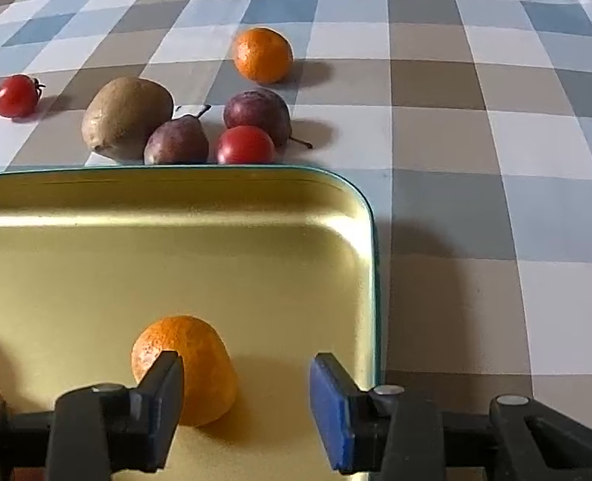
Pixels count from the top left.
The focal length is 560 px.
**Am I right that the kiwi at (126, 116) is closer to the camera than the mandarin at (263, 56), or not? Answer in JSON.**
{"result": true}

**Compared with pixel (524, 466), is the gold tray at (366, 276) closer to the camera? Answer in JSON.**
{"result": false}

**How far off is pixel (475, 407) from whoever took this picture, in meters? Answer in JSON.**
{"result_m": 0.221}

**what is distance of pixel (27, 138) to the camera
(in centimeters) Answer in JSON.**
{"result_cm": 39.0}

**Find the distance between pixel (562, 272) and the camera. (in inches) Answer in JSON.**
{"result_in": 10.4}

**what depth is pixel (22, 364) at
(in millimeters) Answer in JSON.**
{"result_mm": 245}

